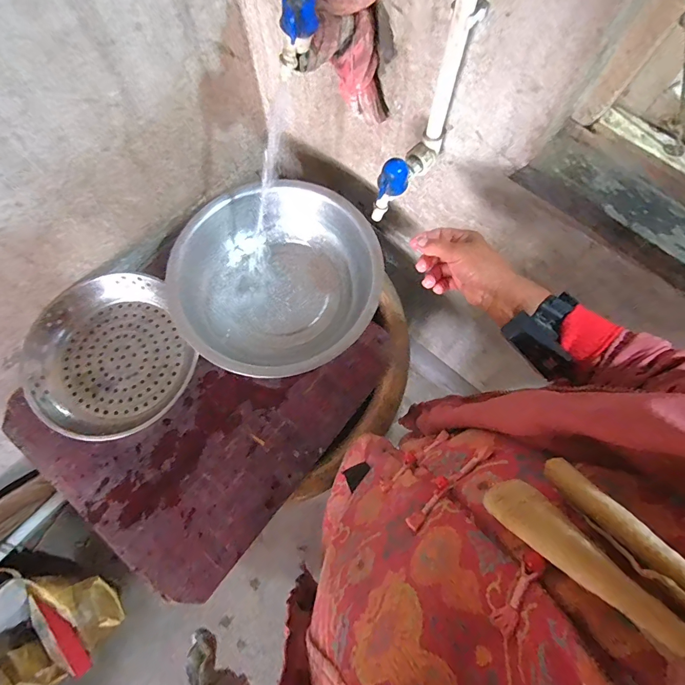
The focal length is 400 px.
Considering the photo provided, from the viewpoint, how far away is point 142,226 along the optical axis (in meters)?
0.805

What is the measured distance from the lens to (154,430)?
0.722 metres

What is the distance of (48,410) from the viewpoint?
69.4cm

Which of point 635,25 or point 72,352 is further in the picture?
point 72,352

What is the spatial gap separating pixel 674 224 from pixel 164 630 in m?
1.652

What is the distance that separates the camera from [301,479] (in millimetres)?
704

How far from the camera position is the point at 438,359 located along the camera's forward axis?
4.050 feet

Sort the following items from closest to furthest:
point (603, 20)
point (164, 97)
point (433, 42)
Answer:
point (603, 20), point (433, 42), point (164, 97)

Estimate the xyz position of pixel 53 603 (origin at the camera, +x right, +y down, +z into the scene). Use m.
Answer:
(-0.776, 0.700, 1.076)

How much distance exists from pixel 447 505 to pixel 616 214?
0.431 m

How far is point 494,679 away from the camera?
195 millimetres

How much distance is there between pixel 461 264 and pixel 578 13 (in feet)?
0.798

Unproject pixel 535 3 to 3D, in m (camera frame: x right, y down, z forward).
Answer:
(0.183, -0.321, 0.380)

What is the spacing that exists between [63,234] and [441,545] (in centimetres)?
74.3

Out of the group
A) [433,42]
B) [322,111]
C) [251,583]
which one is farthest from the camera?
[251,583]

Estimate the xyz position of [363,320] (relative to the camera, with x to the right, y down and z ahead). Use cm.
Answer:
(3.7, -4.0, 71.2)

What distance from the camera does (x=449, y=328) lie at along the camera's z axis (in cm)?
104.2

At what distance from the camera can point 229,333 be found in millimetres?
762

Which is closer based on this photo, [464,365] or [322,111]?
[322,111]

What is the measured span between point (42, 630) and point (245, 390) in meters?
1.033

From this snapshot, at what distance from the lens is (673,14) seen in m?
0.378

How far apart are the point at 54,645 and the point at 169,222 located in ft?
3.964
